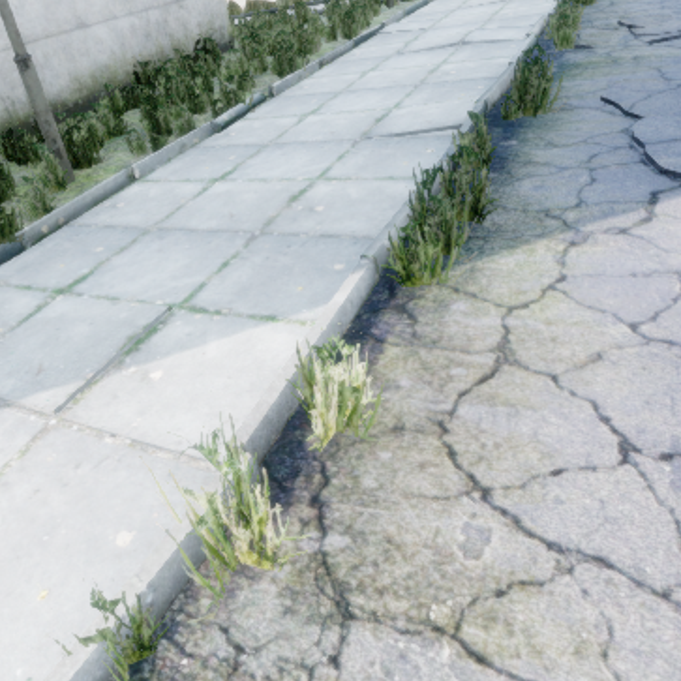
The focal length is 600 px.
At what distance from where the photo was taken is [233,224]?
4.37 meters

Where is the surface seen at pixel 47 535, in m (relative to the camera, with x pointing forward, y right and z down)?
(2.19, -1.09, 0.72)

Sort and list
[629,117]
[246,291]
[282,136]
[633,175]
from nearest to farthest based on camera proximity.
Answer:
[246,291] < [633,175] < [629,117] < [282,136]

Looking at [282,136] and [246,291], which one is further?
[282,136]

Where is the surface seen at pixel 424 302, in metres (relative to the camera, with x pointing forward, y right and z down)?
(3.15, 0.41, -0.21)

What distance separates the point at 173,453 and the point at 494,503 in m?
1.23

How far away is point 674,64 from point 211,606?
6439 millimetres

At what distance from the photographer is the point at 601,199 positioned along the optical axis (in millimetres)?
3835

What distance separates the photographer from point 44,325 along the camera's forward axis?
3.47 meters

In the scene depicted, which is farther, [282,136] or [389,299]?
[282,136]

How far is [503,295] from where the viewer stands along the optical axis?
3.12 metres

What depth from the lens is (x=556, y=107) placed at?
5.34 metres

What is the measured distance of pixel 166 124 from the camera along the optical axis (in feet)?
22.7

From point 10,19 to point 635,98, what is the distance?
5.62m

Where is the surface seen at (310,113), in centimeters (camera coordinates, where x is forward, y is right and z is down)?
(677, -37, -267)

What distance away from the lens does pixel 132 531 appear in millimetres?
2167

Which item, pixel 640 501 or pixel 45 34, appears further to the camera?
pixel 45 34

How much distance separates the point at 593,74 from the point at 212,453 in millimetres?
6051

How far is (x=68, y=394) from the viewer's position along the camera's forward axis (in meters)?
2.83

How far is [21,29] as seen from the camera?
26.3 ft

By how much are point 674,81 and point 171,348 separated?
5105 mm

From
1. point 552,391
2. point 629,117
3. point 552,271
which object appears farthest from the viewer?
point 629,117

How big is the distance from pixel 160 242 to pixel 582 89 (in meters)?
4.25
